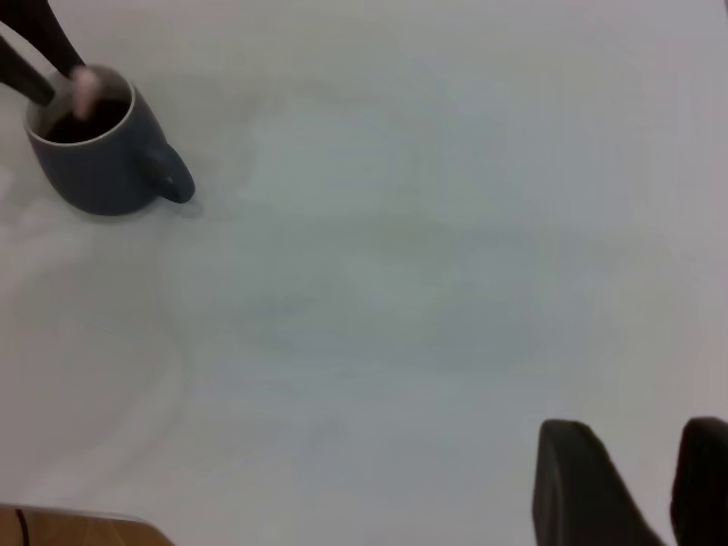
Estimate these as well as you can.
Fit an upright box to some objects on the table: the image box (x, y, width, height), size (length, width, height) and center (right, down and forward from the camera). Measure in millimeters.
1. dark gray mug: [24, 66, 171, 149]; [105, 73, 93]; [-195, -98, 549] mm

